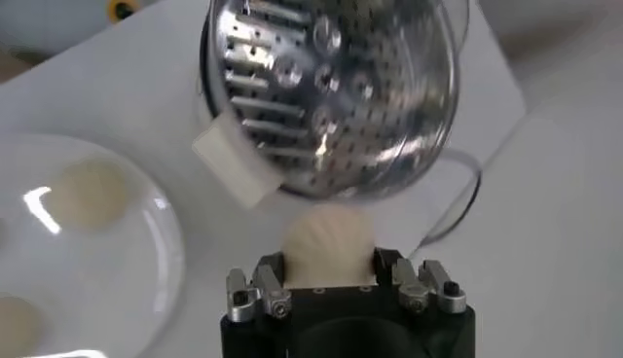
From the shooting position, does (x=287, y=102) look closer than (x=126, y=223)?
Yes

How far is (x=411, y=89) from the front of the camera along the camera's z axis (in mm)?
450

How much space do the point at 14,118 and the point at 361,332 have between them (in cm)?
46.9

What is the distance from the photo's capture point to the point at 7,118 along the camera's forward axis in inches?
14.66

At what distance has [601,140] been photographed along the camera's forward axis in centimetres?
57.0

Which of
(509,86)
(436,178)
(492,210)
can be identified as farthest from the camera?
(509,86)

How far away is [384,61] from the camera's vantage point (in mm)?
434

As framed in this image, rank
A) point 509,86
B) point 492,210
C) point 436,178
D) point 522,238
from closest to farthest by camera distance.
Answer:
point 522,238
point 492,210
point 436,178
point 509,86

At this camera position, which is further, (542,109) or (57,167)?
(542,109)

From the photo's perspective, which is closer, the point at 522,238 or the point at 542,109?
the point at 522,238

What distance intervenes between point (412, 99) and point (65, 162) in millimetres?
451

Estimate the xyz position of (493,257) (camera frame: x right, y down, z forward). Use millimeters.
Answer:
(283, 114, 505)

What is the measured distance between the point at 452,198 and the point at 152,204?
57.6 cm

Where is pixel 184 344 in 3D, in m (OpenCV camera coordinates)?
(-0.190, 0.234, 0.466)

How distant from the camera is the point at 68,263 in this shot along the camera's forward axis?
0.400 m

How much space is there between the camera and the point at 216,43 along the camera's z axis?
0.319 metres

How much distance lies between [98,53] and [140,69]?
5.0 centimetres

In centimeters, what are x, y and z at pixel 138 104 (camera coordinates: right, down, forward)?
(-24.0, -11.0, 43.5)

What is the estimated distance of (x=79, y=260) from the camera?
405 mm

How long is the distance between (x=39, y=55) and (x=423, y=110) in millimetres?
1005

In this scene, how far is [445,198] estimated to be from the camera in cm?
68.1

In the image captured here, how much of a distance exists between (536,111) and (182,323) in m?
0.875

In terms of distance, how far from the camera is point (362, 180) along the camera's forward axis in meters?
0.387
